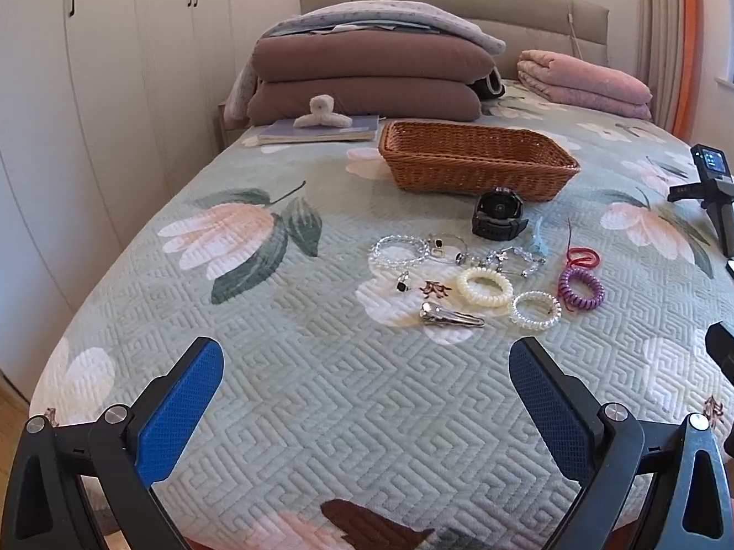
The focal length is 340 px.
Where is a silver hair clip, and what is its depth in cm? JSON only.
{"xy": [432, 313], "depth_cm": 28.4}
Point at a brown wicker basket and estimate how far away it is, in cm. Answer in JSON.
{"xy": [429, 156], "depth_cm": 41.8}
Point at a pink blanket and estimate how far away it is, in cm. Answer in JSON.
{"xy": [570, 96], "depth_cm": 122.1}
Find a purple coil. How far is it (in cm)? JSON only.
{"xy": [573, 273], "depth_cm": 31.3}
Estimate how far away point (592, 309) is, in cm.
27.6
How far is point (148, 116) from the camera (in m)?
1.171
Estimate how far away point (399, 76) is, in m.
0.806
